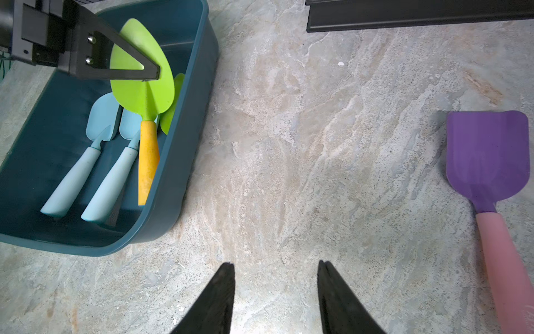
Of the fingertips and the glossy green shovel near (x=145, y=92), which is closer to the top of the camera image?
The glossy green shovel near (x=145, y=92).
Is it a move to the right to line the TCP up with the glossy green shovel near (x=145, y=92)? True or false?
False.
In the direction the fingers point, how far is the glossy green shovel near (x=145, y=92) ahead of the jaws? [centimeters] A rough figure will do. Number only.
20
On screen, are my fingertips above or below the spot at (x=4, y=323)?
Above.
